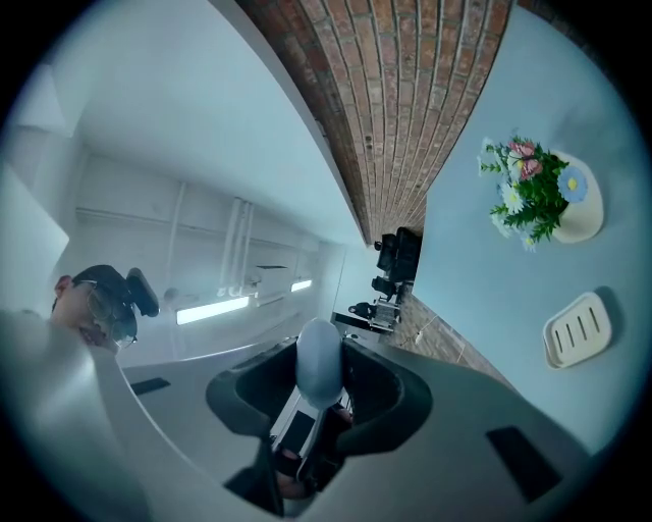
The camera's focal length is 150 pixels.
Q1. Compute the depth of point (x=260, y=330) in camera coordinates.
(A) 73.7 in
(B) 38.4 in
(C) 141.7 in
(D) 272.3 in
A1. (C)

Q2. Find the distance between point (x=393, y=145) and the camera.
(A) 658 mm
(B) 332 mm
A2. (A)

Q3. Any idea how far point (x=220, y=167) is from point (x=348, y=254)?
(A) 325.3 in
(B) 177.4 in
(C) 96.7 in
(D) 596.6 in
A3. (B)

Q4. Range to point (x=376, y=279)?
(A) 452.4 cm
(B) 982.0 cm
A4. (A)

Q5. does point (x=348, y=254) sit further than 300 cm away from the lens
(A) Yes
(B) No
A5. (A)

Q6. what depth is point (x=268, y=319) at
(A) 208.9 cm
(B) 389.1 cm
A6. (B)

